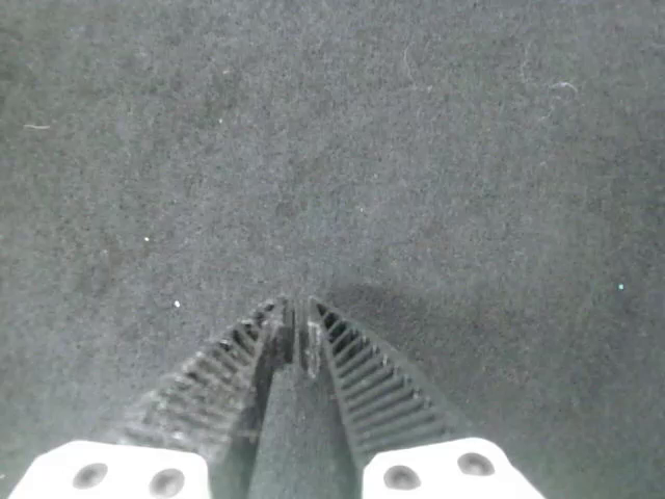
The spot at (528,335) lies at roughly 0.135 m from the camera.
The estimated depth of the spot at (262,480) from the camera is 0.133 m.
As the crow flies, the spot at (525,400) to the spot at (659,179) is 0.075 m.
